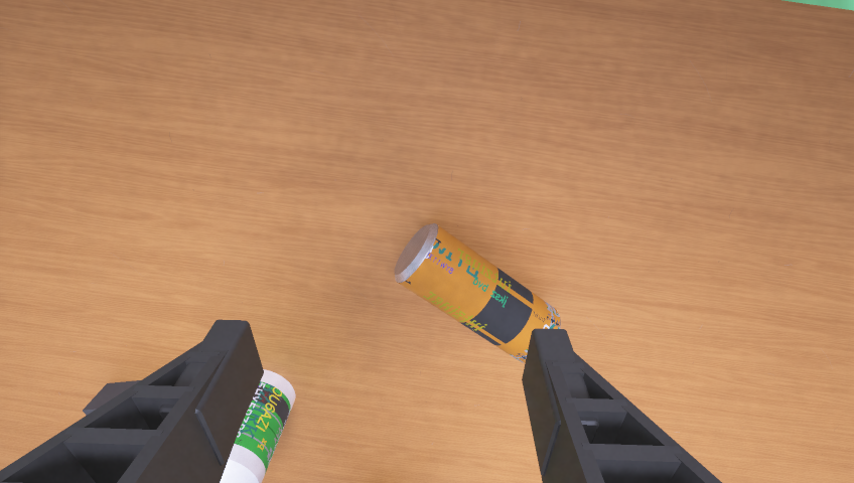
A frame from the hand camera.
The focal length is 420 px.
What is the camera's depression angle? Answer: Approx. 60 deg
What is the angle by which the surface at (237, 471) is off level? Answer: Approx. 53 deg
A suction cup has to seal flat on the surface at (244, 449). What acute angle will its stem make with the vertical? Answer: Approx. 89 deg
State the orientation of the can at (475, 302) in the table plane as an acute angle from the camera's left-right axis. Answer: Approx. 37 deg
